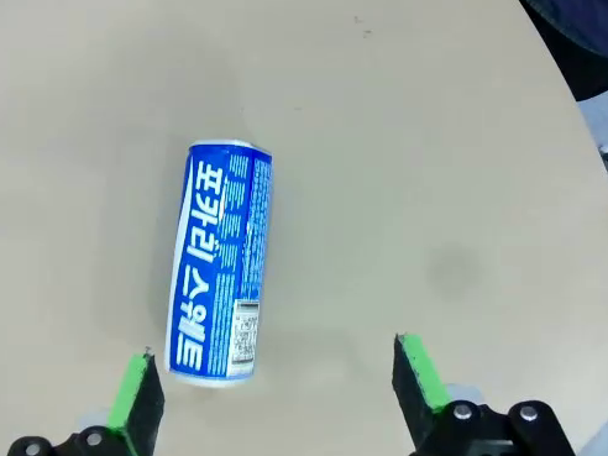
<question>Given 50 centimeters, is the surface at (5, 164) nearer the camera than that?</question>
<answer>Yes.</answer>
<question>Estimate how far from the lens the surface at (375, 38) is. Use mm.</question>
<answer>316</answer>
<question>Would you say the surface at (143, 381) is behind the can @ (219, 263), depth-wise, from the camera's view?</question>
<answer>No.</answer>
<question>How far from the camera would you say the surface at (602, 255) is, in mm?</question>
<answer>350</answer>
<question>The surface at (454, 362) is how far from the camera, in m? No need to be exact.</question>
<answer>0.31</answer>
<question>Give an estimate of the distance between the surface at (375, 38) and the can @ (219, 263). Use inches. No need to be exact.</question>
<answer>8</answer>
